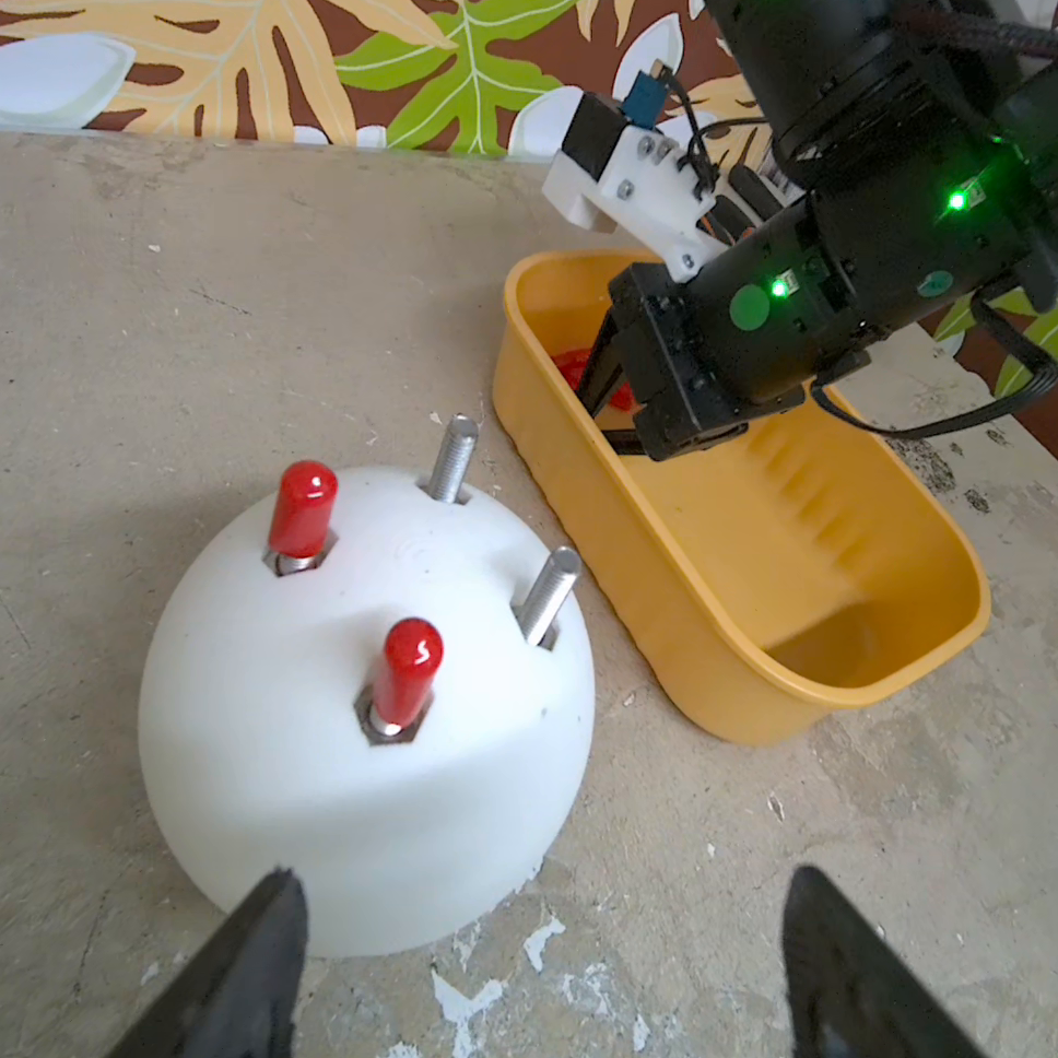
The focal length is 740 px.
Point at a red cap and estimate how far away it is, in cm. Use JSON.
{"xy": [308, 490], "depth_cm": 14.7}
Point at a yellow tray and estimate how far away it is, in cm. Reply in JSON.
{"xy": [789, 576], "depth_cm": 38.0}
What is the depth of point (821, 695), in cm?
25.2
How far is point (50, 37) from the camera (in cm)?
40.5
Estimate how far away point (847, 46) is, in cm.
21.6
